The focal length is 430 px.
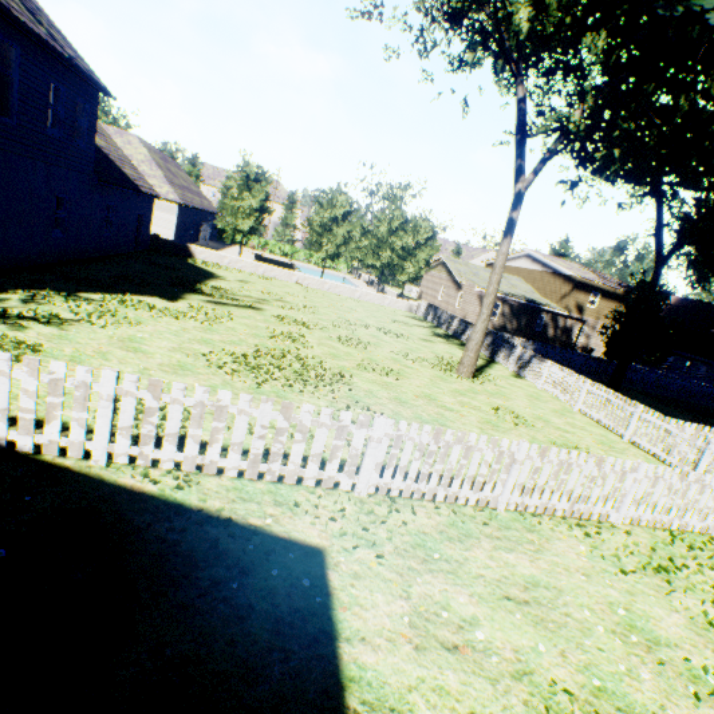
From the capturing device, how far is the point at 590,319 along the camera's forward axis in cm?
4190

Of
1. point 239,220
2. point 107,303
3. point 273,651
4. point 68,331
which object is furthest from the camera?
point 239,220

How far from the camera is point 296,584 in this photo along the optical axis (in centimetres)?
449

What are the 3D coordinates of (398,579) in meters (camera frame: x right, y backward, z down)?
(0.49, -4.91, 2.60)

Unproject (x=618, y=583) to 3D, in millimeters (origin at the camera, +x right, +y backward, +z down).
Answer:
(3751, -5842, 3248)

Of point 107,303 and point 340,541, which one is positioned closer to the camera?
point 340,541

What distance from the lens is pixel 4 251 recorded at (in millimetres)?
14221

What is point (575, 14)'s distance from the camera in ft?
47.0

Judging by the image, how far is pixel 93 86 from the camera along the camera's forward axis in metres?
17.5

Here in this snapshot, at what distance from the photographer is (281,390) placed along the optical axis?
32.9ft

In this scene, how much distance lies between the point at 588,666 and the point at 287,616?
10.6 ft

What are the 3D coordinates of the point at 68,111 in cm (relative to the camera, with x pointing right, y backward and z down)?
(-1034, -1638, -882)

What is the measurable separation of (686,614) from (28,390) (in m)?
8.97

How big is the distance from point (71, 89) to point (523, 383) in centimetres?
2063

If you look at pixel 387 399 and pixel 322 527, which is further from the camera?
pixel 387 399

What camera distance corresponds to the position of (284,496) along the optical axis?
5990mm

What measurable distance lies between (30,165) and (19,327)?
8.10m

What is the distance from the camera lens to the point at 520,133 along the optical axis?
15443 millimetres

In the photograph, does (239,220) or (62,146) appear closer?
(62,146)

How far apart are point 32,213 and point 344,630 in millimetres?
17335

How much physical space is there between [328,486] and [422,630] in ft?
8.15

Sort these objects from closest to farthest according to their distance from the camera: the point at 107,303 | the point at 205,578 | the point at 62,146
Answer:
the point at 205,578, the point at 107,303, the point at 62,146

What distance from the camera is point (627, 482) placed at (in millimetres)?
7315
